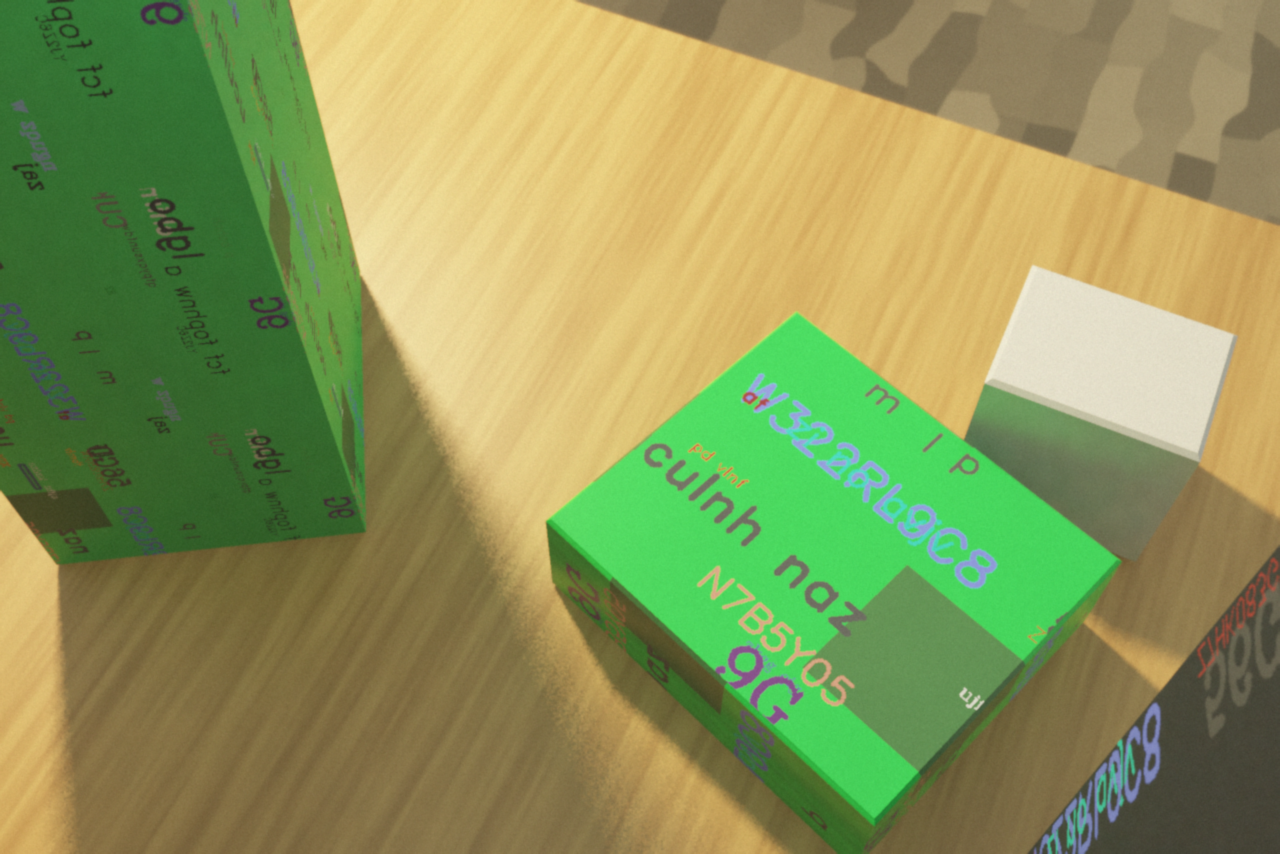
* **distance from the surface at (331,702) to the block @ (1100,406):** 156 millimetres
* **depth order the surface at (201,86) vs the block @ (1100,406) - farther:** the block @ (1100,406)
* **3D distance between the box @ (826,579) and the surface at (459,386):** 100 millimetres
* **viewer distance to the box @ (826,579):** 260 millimetres
* **distance from camera to the surface at (1105,553):** 263 millimetres
